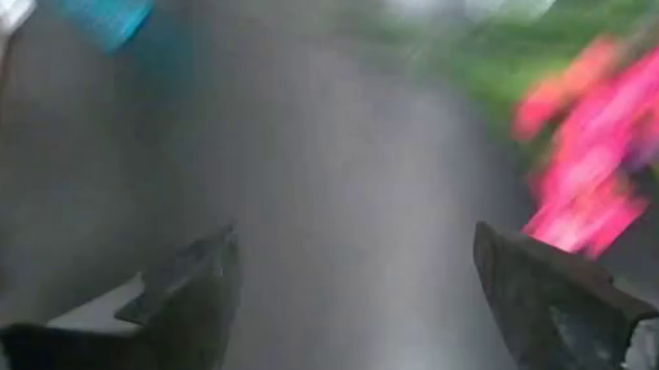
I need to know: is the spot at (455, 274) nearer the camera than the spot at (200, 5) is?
Yes
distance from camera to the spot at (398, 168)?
304 mm
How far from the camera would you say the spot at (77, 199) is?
410 mm
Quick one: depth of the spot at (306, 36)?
355 mm
